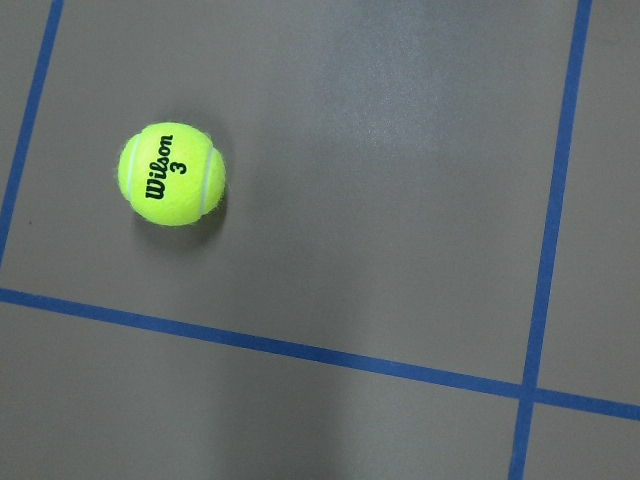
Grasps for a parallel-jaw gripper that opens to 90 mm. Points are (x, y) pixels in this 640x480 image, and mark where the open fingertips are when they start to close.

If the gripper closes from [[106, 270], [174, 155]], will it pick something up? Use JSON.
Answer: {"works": false, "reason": "finger_hits_object"}

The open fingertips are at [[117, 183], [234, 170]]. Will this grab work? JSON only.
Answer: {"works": true}

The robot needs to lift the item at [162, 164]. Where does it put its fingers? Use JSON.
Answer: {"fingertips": [[142, 234], [209, 119]]}

